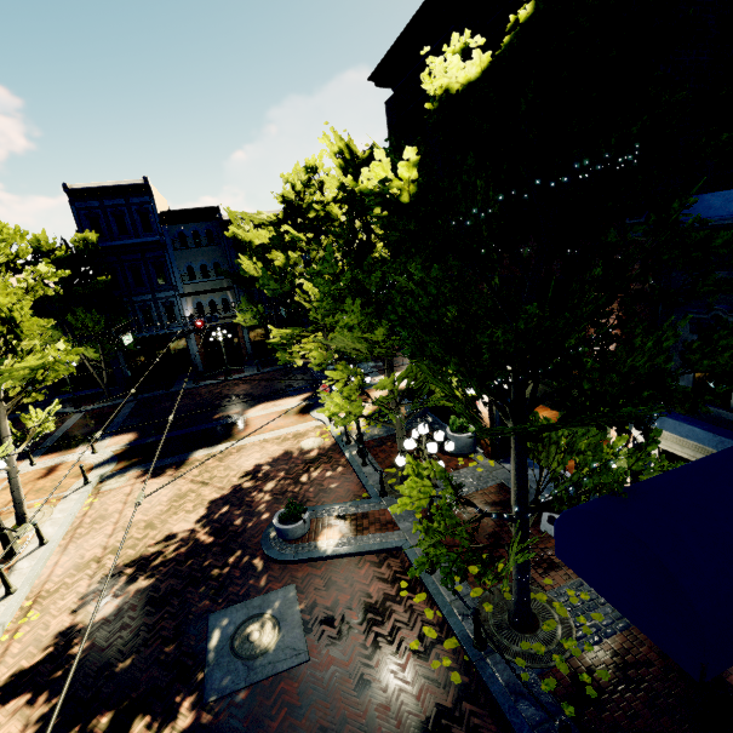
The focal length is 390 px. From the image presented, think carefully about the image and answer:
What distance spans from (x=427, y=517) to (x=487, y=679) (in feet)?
14.7

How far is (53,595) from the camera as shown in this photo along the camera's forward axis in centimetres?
1037

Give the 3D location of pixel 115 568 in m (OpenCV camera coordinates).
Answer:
(-7.21, 5.80, 11.05)

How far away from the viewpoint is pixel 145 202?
27510mm

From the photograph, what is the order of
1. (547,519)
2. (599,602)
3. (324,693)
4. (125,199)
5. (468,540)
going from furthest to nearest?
(125,199) > (547,519) > (599,602) > (324,693) > (468,540)

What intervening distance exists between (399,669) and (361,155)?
1069cm

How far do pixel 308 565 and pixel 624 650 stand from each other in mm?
6998

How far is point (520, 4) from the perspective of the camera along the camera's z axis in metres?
8.42

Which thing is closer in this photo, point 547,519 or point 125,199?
point 547,519

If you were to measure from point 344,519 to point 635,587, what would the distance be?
27.5 feet

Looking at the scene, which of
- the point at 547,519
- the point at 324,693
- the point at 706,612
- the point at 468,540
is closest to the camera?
the point at 706,612

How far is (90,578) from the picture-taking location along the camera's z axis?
1081 centimetres

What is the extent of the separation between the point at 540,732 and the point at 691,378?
6559 millimetres

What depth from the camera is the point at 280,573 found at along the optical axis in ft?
33.3

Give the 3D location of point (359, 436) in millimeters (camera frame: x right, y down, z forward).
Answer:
(-307, 2674, 14825)

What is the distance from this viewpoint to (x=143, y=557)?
11.3 m

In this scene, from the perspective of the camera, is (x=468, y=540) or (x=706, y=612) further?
(x=468, y=540)

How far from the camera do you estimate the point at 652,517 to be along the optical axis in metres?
4.57

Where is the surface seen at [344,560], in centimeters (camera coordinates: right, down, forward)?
(-60, 513, 1032)

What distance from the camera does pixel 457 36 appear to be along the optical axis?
5.44 metres

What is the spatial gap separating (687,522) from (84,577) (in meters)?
13.9

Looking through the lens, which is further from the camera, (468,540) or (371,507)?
(371,507)

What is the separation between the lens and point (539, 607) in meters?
8.22
